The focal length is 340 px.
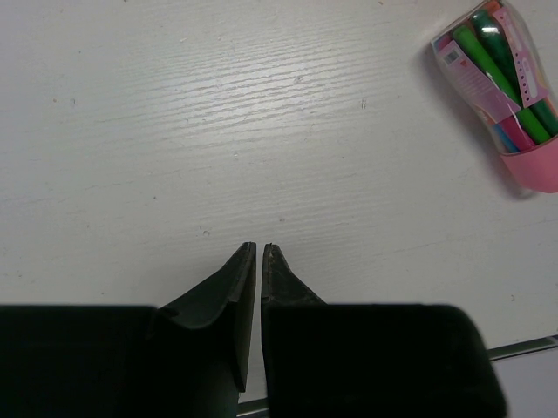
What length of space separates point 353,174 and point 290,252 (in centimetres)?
7.1

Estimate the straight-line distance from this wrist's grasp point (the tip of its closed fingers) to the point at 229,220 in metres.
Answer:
0.10

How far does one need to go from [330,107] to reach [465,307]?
0.18 metres

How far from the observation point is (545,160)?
21.5 cm

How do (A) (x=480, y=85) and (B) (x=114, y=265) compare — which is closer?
(A) (x=480, y=85)

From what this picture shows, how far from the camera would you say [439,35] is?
0.21 meters

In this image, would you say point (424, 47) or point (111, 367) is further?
point (424, 47)

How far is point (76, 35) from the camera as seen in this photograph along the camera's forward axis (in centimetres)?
22.2

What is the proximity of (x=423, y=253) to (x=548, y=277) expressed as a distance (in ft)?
0.35

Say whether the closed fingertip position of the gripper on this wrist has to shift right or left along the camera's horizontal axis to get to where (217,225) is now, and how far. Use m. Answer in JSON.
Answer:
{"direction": "left", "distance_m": 0.033}

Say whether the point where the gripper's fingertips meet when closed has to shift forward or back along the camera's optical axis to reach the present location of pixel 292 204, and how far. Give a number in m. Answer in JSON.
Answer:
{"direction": "forward", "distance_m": 0.094}

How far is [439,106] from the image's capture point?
243mm

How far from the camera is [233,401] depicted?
7.4 centimetres

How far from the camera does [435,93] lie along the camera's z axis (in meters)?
0.24

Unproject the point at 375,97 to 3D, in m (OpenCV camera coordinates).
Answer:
(0.072, -0.081, 0.239)

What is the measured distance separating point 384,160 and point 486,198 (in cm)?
8.4

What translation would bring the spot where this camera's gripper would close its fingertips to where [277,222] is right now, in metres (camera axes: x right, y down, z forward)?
(0.009, -0.009, 0.095)

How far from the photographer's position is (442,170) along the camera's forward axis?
0.815 ft

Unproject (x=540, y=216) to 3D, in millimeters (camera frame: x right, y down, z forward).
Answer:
(205, 3, 258)

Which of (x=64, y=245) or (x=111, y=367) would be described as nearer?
(x=111, y=367)

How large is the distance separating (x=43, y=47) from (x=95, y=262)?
0.481 ft

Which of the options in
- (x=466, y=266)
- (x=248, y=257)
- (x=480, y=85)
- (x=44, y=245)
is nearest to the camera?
(x=248, y=257)

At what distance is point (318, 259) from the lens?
0.25 m

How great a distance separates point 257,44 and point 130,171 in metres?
0.12

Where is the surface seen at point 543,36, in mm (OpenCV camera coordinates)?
(194, -126, 243)

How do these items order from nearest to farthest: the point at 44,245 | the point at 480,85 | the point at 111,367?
1. the point at 111,367
2. the point at 480,85
3. the point at 44,245

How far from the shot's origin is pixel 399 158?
24.5cm
